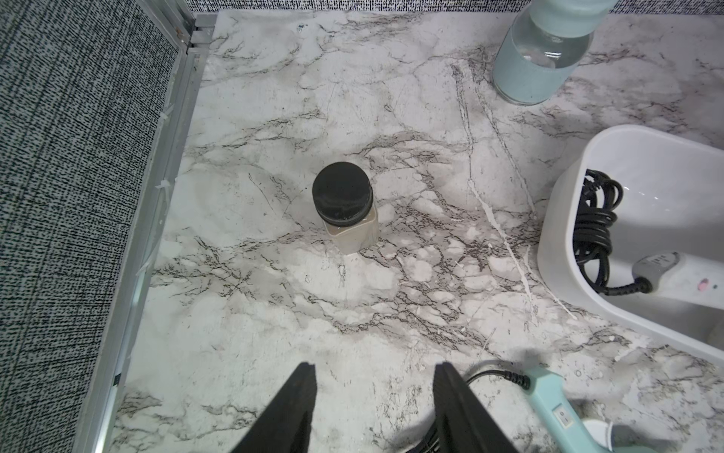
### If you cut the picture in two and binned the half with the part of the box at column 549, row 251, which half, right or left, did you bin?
Right.

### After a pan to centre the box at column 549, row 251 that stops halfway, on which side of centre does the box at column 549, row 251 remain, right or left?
Right.

